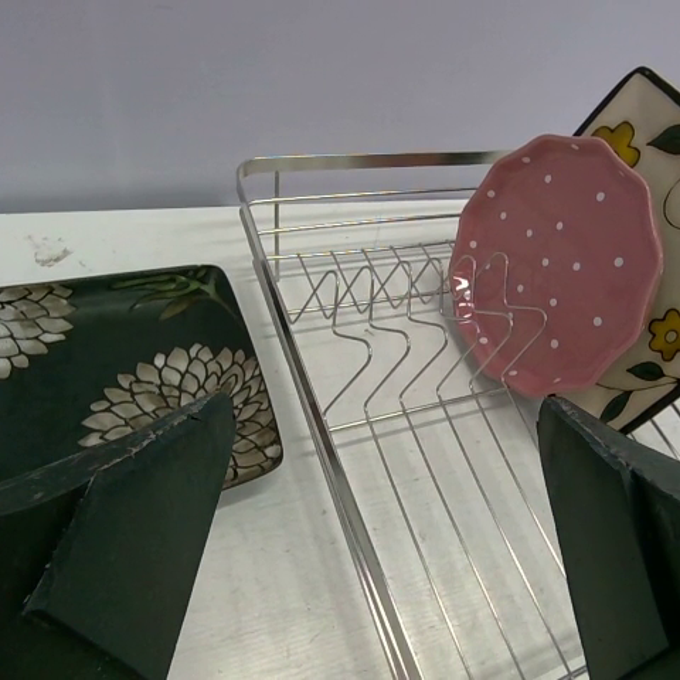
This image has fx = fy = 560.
Suppose the planner mirrors the frame horizontally. Which side, right or left, holds the pink dotted plate at (557, 258)?
left
Swinging the camera left or right would put the pink dotted plate at (557, 258) farther from the centre of view. Which is it?
left
